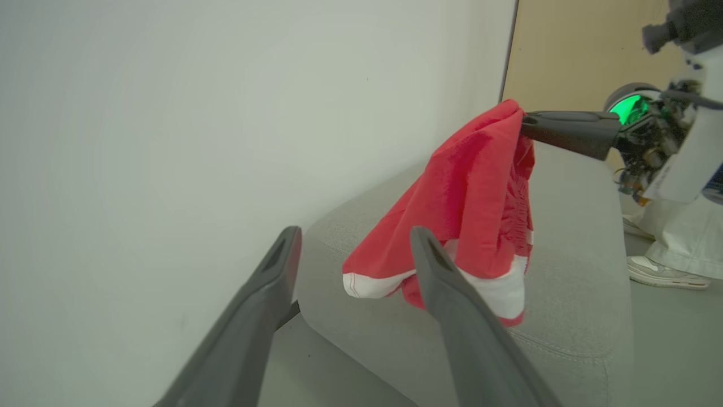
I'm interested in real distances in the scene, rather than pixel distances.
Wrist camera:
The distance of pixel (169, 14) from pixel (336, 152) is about 43.0 cm.
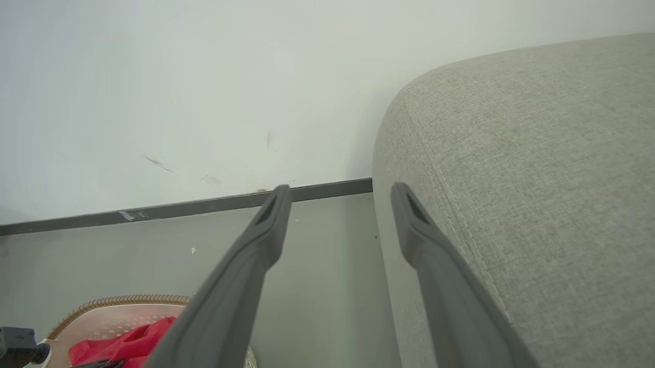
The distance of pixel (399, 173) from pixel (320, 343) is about 34.2 cm.
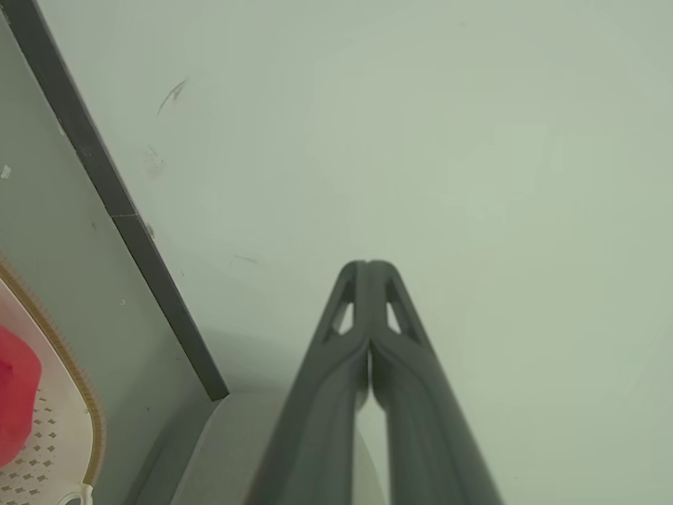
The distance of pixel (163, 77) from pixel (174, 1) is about 9.3 cm.
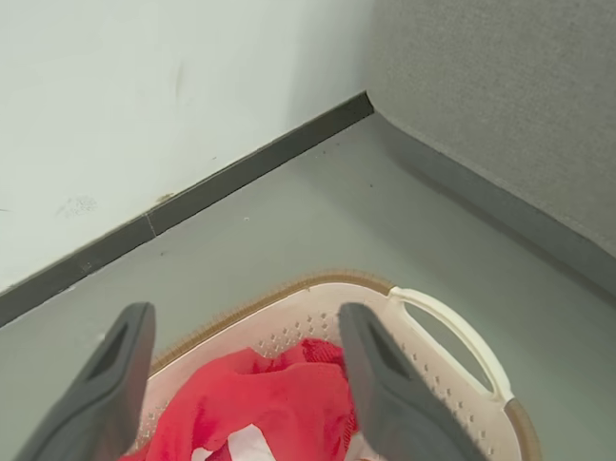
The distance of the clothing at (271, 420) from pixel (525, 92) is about 35.5 cm.
